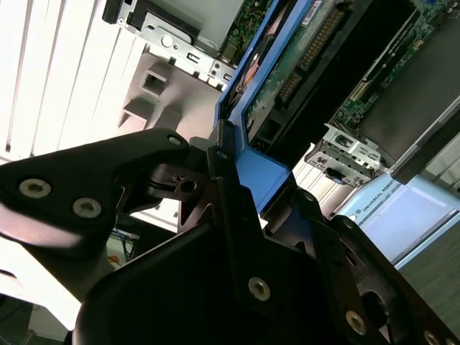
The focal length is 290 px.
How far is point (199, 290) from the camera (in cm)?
6.7
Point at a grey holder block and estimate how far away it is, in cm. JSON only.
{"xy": [157, 75], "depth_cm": 38.9}
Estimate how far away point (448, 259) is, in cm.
179.6
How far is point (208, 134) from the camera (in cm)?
46.9
